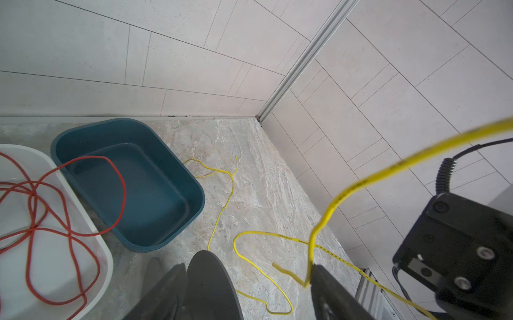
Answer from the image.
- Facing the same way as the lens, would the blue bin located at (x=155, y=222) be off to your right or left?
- left
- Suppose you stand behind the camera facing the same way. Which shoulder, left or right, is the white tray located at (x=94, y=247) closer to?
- left
